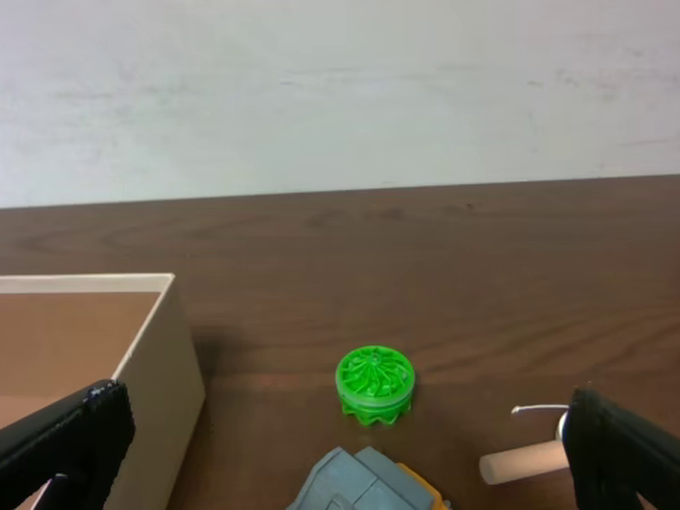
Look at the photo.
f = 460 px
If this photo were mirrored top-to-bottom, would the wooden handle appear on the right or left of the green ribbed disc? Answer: right
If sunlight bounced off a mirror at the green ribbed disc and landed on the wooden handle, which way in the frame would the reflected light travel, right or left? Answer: right
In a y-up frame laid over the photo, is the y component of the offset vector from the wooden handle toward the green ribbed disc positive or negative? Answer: positive
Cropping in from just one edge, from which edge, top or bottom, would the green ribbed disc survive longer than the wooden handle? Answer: bottom
